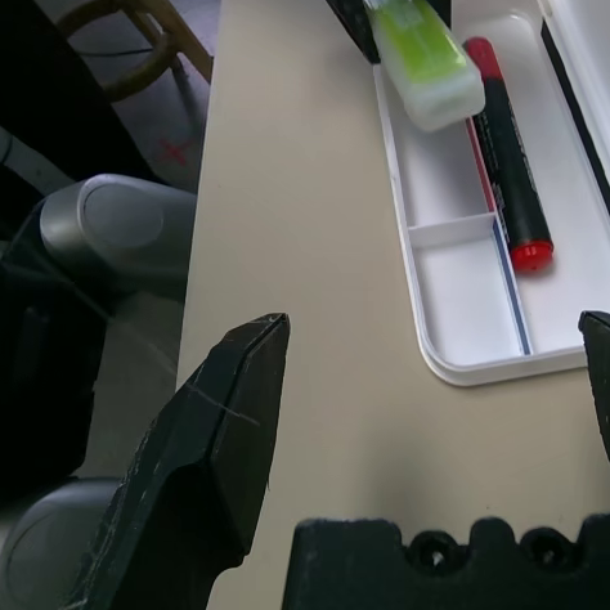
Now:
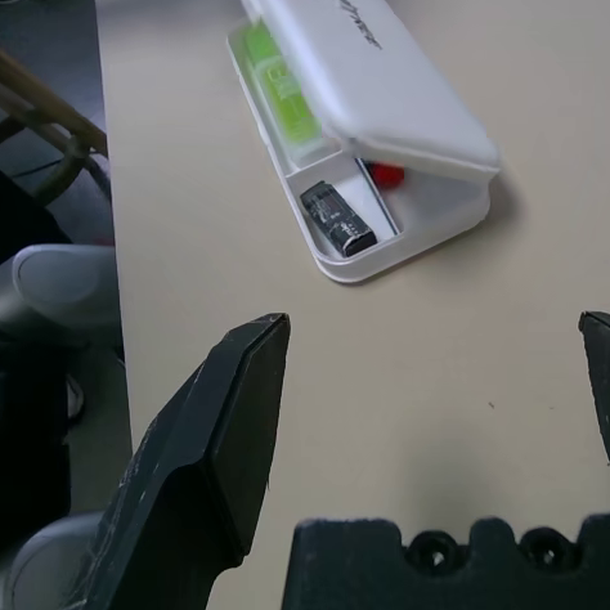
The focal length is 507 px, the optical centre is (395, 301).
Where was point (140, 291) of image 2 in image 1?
[217, 311]
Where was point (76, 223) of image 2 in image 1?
[145, 124]
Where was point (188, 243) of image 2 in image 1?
[282, 267]
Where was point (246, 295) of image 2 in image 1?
[337, 359]
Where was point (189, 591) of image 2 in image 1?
on the gripper
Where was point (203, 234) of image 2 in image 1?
[302, 261]
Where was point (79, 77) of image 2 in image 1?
out of view
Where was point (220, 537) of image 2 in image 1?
on the gripper
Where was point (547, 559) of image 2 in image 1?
on the gripper
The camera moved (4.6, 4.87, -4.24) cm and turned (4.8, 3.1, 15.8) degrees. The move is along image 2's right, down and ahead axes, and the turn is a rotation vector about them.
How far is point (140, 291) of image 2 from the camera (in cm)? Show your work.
Same point in image 1: (217, 311)
Lens distortion: small
Without the rotation = (217, 311) rotated by (-4.8, -3.1, -15.8) degrees = (200, 407)
Parallax in y = 407 - 291 = 116 px
Pixels from centre = 407 - 301 = 106 px
Depth = (focal length * move down - pixels from centre * move ahead) / parallax = (507 * 4.87 - 106 * (-4.24)) / 116 = (2469.09 - (-449.44)) / 116 = 2918.53 / 116 = 25.2 cm
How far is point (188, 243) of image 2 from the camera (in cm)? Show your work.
Same point in image 1: (282, 267)
Lens distortion: small
Without the rotation = (282, 267) rotated by (-4.8, -3.1, -15.8) degrees = (254, 345)
Parallax in y = 345 - 243 = 102 px
Pixels from centre = 345 - 301 = 44 px
Depth = (focal length * move down - pixels from centre * move ahead) / parallax = (507 * 4.87 - 44 * (-4.24)) / 102 = (2469.09 - (-186.56)) / 102 = 2655.65 / 102 = 26.0 cm
